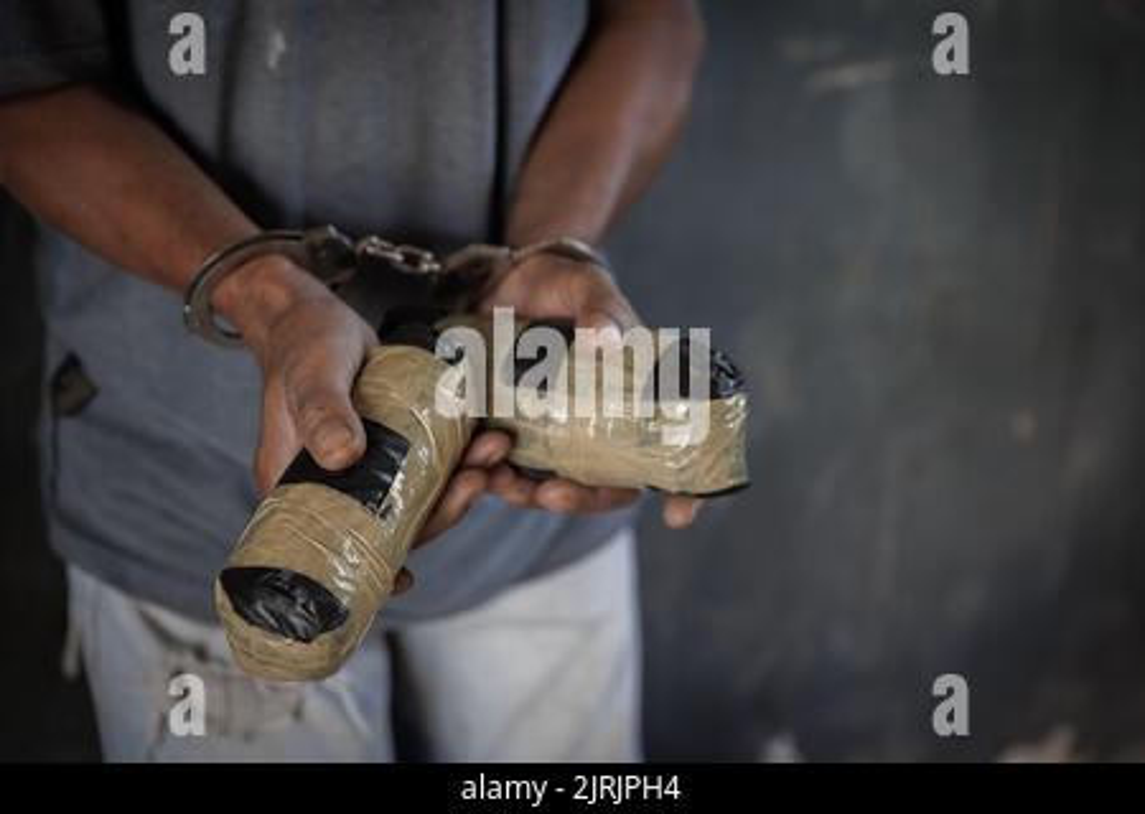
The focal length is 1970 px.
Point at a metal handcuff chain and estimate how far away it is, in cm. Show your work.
Pixel: (352, 258)
Edges: (189, 288), (591, 248)
Apparent size = sqrt((591 - 189)^2 + (288 - 248)^2) = 404 px
Physical size ≈ 21.0 cm
Distance from the camera = focal length * physical size / apparent size = 1970 * 21.0 / 404 = 102.4 cm
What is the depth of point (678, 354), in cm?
95.5
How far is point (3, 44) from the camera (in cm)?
98.6
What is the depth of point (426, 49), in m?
1.068
